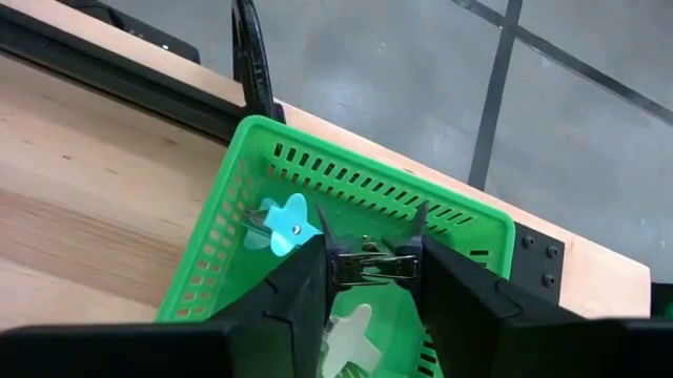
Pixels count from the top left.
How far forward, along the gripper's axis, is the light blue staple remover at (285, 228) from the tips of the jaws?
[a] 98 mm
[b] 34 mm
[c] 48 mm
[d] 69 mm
[d]
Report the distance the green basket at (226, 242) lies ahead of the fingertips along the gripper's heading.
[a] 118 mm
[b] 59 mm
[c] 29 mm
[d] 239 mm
[b]
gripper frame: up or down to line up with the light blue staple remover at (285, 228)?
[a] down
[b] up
[a]
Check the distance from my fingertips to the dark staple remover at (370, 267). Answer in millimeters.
14 mm.
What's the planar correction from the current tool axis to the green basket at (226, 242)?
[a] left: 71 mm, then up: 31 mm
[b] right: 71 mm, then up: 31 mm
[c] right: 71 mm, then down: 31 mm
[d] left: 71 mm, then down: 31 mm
[d]
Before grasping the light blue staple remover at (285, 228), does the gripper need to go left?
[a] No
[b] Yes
[b]
